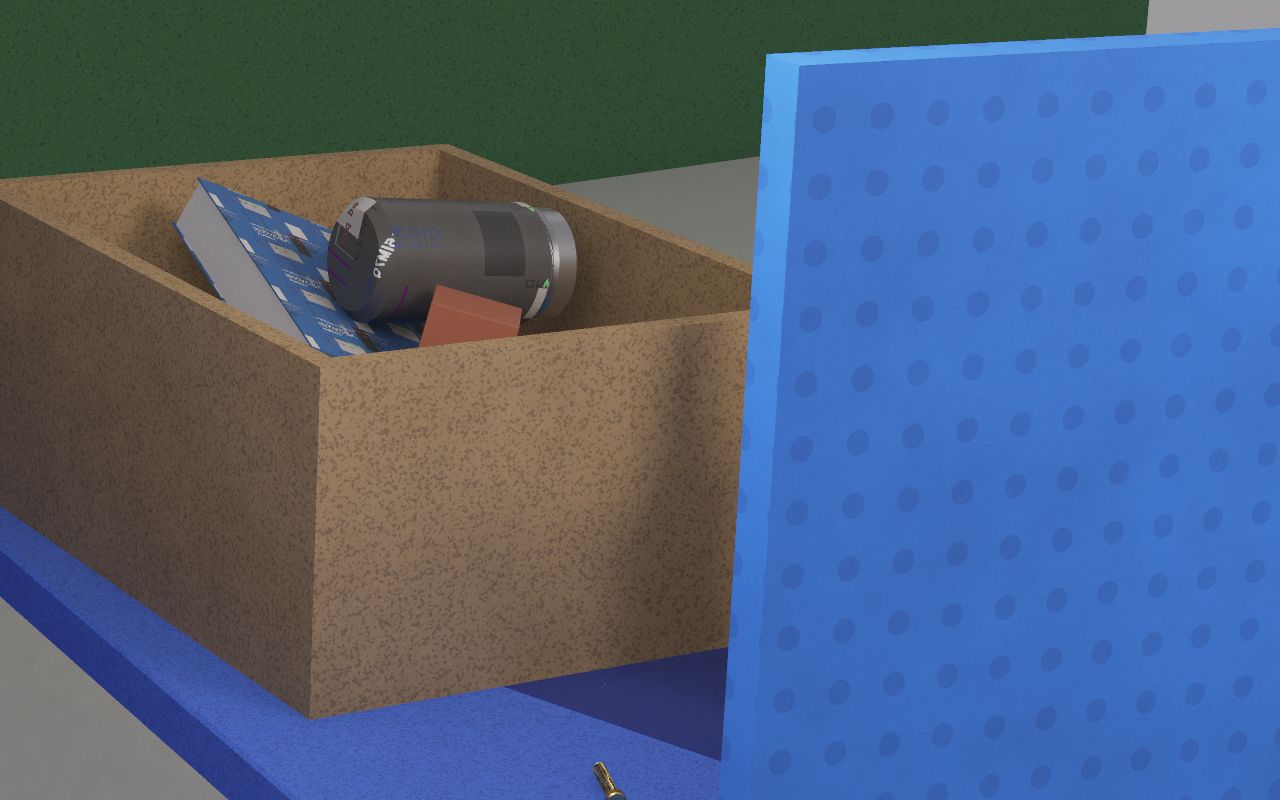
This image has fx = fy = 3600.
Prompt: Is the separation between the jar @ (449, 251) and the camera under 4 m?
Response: yes

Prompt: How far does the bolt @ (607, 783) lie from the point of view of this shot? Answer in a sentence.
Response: In this image, the depth of the bolt @ (607, 783) is roughly 1.60 m.

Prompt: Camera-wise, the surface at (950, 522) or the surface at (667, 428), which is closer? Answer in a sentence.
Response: Of the surface at (667, 428) and the surface at (950, 522), the one nearer the lens is the surface at (950, 522).

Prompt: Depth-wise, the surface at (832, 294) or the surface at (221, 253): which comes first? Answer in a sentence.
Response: Between the surface at (832, 294) and the surface at (221, 253), the one that comes first in depth is the surface at (832, 294).

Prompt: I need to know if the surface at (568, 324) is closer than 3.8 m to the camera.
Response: yes

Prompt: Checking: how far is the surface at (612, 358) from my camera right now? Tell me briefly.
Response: The depth of the surface at (612, 358) is 1.71 m.

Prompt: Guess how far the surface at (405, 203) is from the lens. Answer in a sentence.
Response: Seen from the camera, the surface at (405, 203) lies at a depth of 1.86 m.

